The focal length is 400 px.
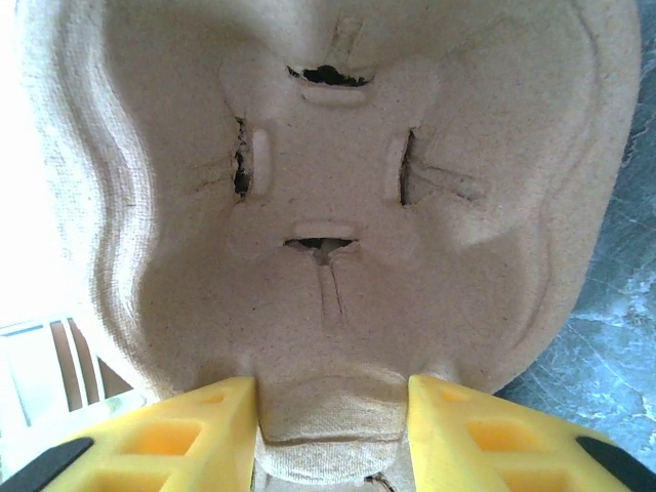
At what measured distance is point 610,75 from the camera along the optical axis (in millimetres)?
72

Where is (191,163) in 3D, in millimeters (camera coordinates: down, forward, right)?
(-15, 78, -27)

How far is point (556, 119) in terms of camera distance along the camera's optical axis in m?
0.08

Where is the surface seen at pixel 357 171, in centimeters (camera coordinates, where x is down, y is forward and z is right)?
(-1.8, 10.1, 0.6)

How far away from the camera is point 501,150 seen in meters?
0.08

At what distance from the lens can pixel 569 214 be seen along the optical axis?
0.263ft

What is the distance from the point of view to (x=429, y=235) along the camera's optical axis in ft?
0.32

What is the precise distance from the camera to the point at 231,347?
85mm

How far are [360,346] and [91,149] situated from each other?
0.208 feet

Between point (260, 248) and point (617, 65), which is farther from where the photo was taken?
point (260, 248)

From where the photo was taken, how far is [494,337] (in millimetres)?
88

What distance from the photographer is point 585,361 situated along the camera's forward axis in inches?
4.63

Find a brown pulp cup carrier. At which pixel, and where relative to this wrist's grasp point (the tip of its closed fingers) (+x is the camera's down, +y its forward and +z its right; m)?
[338,205], offset (-0.045, 0.008, 0.001)

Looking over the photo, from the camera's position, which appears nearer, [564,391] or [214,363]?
[214,363]

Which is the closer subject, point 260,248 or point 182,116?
point 182,116

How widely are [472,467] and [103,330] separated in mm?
65

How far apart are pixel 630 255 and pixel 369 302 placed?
0.232 feet
